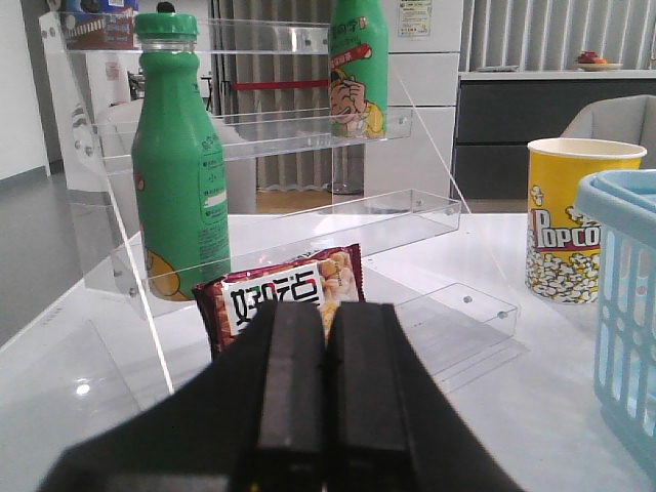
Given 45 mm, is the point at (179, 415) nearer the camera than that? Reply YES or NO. NO
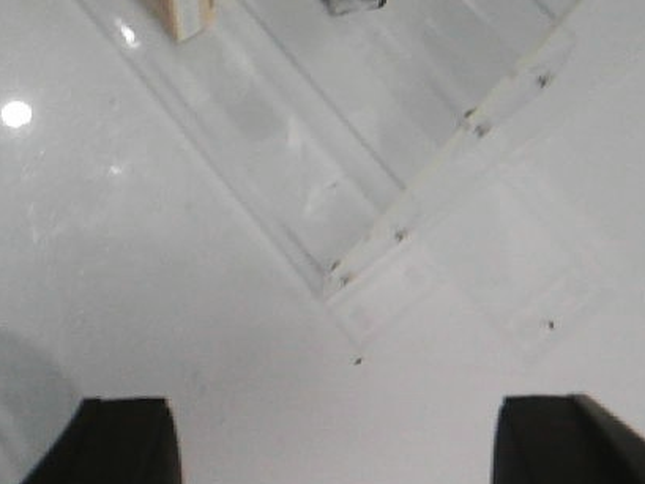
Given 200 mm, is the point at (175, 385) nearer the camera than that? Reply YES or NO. NO
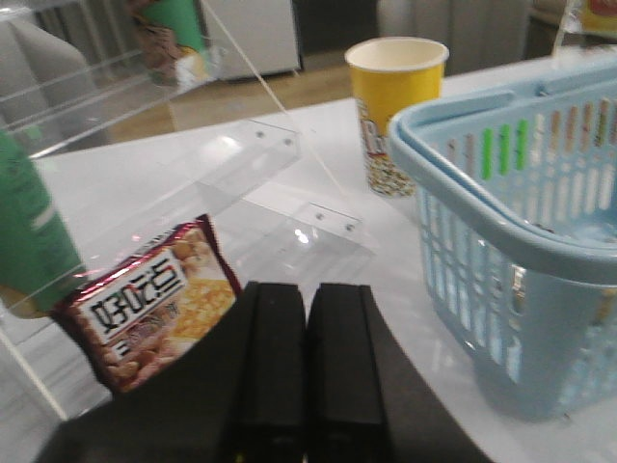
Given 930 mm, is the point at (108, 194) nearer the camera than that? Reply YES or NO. YES
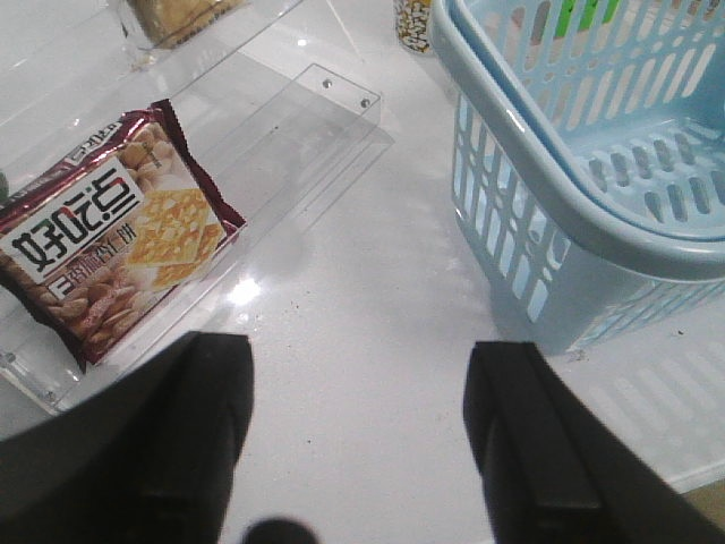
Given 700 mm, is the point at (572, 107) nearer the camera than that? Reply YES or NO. YES
